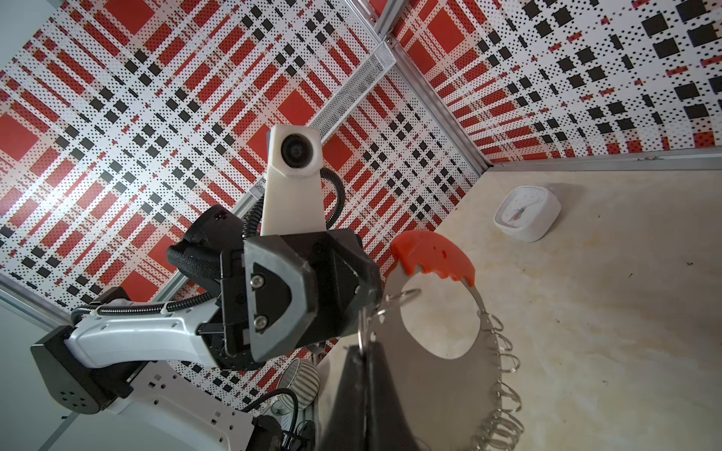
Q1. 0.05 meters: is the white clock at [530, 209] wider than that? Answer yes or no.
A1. Yes.

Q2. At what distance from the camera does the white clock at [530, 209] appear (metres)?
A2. Approximately 0.444 meters.

